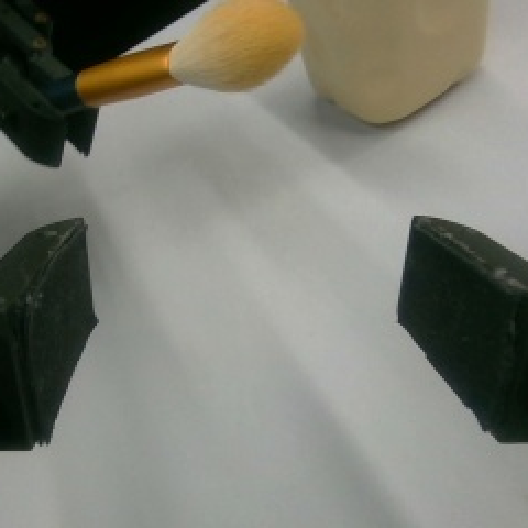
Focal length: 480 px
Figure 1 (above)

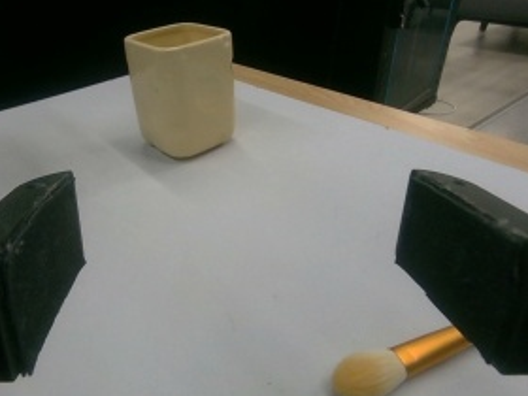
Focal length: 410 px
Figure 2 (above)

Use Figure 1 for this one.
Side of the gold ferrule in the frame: left.
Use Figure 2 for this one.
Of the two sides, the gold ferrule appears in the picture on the right.
